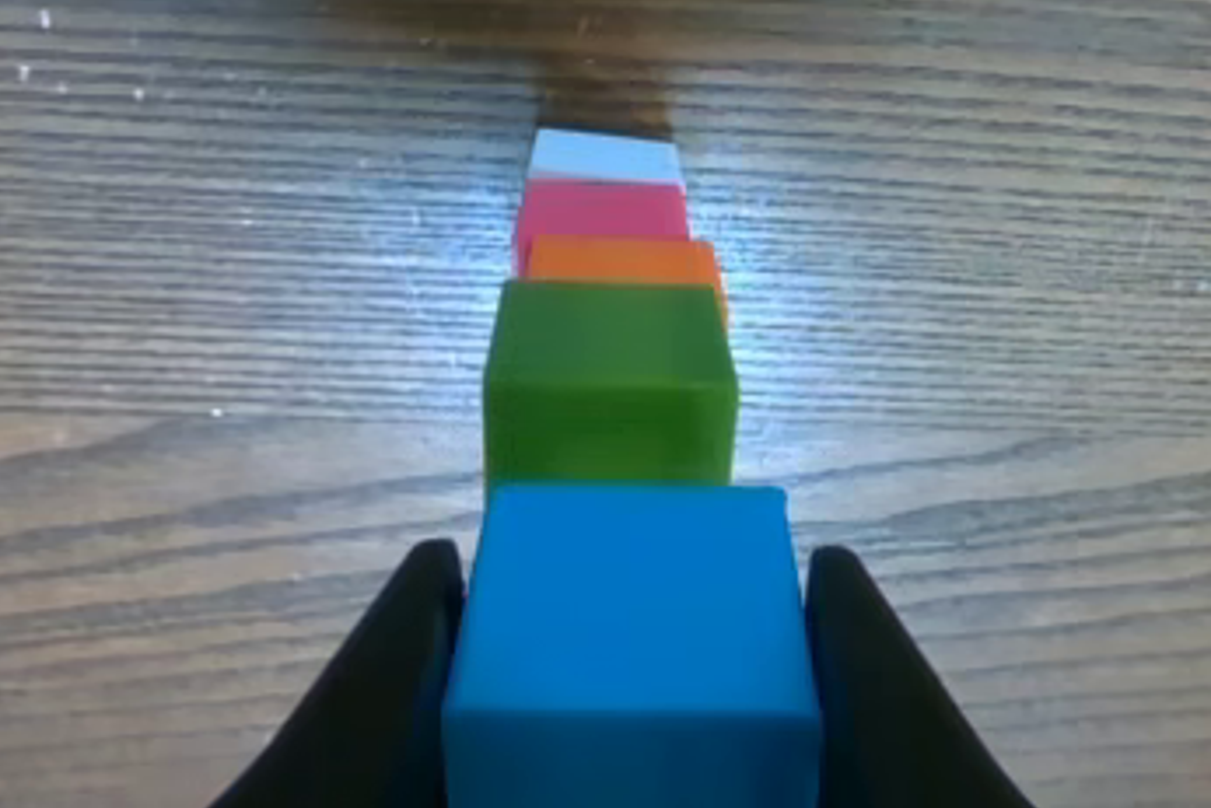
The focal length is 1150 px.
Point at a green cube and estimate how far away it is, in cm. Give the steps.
Location: (610, 383)
Edges: (484, 383), (736, 383)
Span in pixels = 736 - 484 = 252 px
Real span ≈ 2.8 cm
Distance = focal length × real span / span in pixels = 1150 × 2.8 / 252 = 12.8 cm
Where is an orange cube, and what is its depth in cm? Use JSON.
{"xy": [579, 260], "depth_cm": 15.9}
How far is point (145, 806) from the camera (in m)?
0.26
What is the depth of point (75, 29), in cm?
20.4
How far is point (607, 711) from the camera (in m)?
0.08
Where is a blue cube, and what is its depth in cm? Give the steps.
Location: (635, 732)
Edges: (453, 680), (810, 680)
Span in pixels = 810 - 453 = 357 px
Real span ≈ 2.5 cm
Distance = focal length × real span / span in pixels = 1150 × 2.5 / 357 = 8.1 cm
